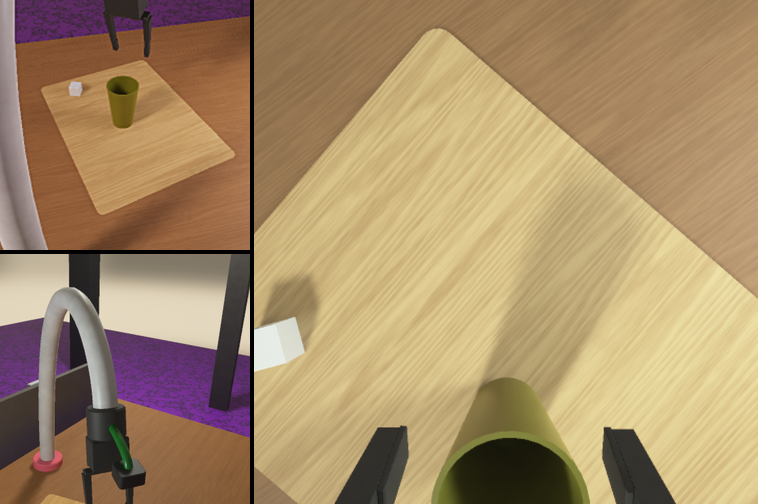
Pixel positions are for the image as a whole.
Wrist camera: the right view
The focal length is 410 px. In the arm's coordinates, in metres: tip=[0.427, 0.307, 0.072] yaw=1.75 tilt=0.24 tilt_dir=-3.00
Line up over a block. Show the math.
Block: at (270, 344)
Going straight down, the gripper lands at: (502, 335)
Offset right in the image ≈ -0.153 m
Offset up in the image ≈ -0.001 m
Image right, in the arm's axes = (cos(yaw), sin(yaw)) = (cos(1.75), sin(1.75)) = (-0.178, 0.984)
Image up, in the arm's axes = (-sin(yaw), cos(yaw)) = (-0.984, -0.178)
Move = offset right × image right + offset up × image up = -0.153 × (-0.178, 0.984) + (-0.001) × (-0.984, -0.178) = (0.028, -0.150) m
Goal = tip + move = (0.427, 0.307) + (0.028, -0.150) = (0.455, 0.157) m
Distance to move = √(0.028² + (-0.150)²) = 0.153 m
Lined up to begin with (within 0.02 m)? 0.153 ≥ 0.02, so no
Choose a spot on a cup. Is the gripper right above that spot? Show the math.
Cup: at (509, 458)
Going straight down, the gripper lands at: (502, 335)
Offset right in the image ≈ 0.005 m
Offset up in the image ≈ -0.079 m
Image right, in the arm's axes = (cos(yaw), sin(yaw)) = (cos(1.75), sin(1.75)) = (-0.178, 0.984)
Image up, in the arm's axes = (-sin(yaw), cos(yaw)) = (-0.984, -0.178)
Move = offset right × image right + offset up × image up = 0.005 × (-0.178, 0.984) + (-0.079) × (-0.984, -0.178) = (0.077, 0.019) m
Goal = tip + move = (0.427, 0.307) + (0.077, 0.019) = (0.504, 0.326) m
Distance to move = √(0.077² + 0.019²) = 0.079 m
Lined up (within 0.02 m)? 0.079 ≥ 0.02, so no
